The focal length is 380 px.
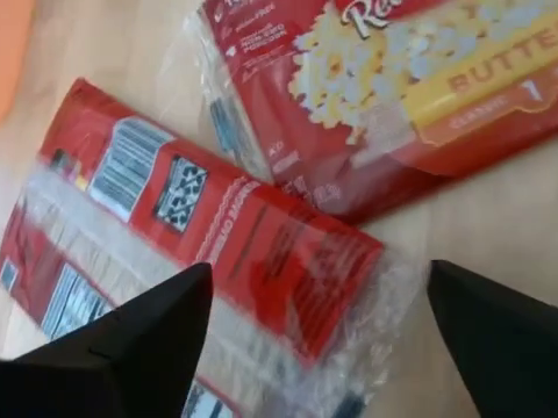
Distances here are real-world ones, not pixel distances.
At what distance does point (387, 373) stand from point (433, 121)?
0.076 metres

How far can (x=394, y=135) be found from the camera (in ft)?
0.364

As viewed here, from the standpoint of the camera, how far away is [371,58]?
0.118 metres

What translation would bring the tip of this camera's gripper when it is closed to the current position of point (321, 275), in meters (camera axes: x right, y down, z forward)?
(-0.002, -0.001, -0.002)

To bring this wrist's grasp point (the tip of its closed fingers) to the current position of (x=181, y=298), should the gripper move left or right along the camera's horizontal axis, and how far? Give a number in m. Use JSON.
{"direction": "left", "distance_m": 0.035}

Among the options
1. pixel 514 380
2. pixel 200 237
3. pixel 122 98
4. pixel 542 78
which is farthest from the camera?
pixel 122 98

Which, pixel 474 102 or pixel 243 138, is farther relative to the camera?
pixel 243 138

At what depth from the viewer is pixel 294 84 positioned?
127 mm

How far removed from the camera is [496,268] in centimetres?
10.4

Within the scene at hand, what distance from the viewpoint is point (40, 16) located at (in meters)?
0.213

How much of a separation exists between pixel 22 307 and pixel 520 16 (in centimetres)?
20.9

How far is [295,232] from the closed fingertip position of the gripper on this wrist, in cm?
1.6

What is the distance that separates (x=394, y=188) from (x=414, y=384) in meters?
0.058

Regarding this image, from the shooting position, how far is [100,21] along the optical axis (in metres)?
0.191

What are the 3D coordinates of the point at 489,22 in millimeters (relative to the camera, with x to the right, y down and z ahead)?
(60, -53, 105)

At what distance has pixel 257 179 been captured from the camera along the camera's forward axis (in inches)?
4.81

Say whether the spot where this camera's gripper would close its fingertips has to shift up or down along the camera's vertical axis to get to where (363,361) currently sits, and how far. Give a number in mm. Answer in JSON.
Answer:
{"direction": "down", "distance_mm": 25}

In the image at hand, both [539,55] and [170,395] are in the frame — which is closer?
[170,395]

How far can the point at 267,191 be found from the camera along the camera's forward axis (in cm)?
11.8

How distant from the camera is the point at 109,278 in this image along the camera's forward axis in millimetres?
139

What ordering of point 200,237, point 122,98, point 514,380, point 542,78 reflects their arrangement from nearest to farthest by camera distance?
1. point 514,380
2. point 542,78
3. point 200,237
4. point 122,98

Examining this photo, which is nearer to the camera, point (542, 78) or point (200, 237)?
point (542, 78)

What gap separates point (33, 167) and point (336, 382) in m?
0.156

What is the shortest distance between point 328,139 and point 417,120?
2.7 centimetres

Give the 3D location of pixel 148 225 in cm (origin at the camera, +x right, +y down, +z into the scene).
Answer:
(-4.6, 0.6, 13.4)

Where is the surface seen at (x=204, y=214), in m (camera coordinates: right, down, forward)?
(-0.024, 0.002, 0.125)

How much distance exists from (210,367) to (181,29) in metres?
0.140
